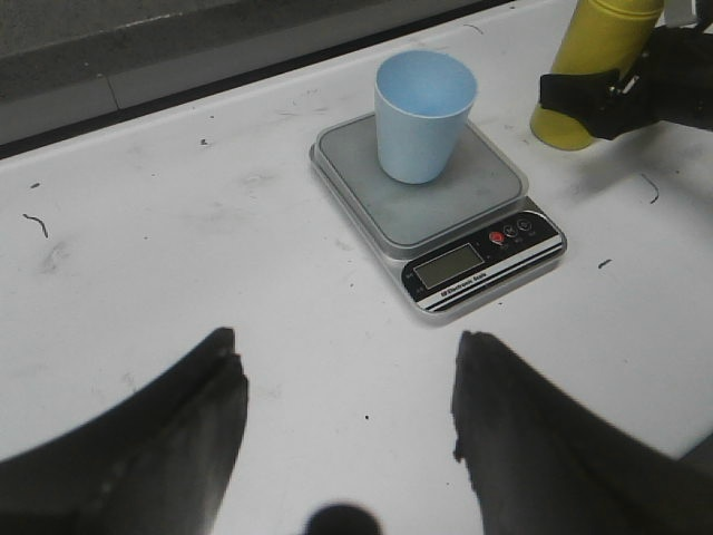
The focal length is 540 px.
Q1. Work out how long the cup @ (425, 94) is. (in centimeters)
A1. 10.0 centimeters end to end.

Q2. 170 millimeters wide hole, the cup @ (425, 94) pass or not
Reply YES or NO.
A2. YES

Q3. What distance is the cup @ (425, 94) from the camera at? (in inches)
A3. 17.2 inches, roughly.

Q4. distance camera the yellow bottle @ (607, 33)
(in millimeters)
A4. Roughly 436 millimeters from the viewpoint.

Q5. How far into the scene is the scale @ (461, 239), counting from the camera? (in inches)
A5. 17.2 inches from the camera.

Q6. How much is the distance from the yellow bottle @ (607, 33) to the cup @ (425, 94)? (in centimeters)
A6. ~15.1 centimeters

